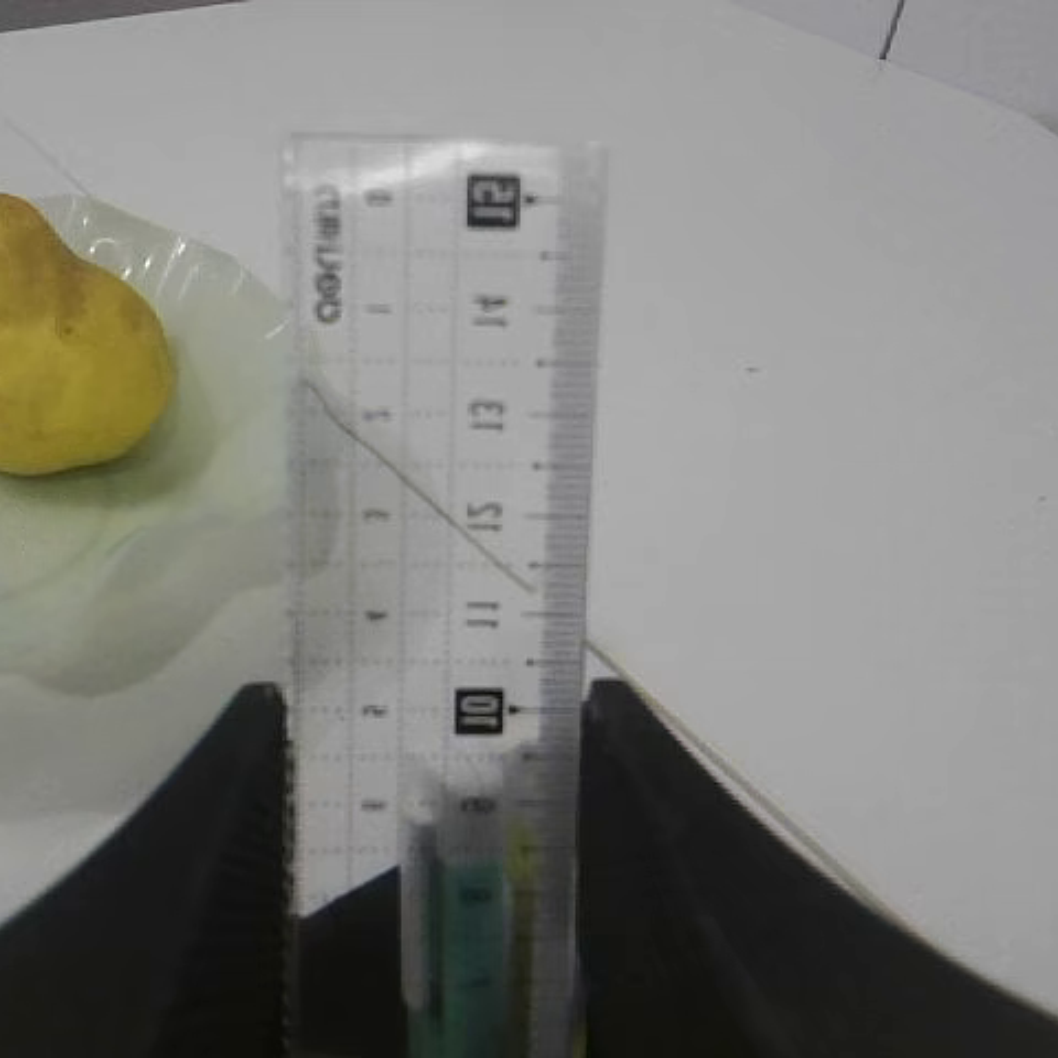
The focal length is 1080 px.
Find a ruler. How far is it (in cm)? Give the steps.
Pixel: (444, 258)
Opposite edges: (292, 597), (583, 597)
Apparent size = 583 - 292 = 291 px
Real size ≈ 3.0 cm
Distance from the camera = focal length * real size / apparent size = 1080 * 3.0 / 291 = 11.1 cm
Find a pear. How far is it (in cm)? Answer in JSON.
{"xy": [47, 362], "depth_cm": 32.0}
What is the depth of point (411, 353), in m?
0.105
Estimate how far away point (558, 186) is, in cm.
10.4
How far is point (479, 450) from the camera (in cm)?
10.6
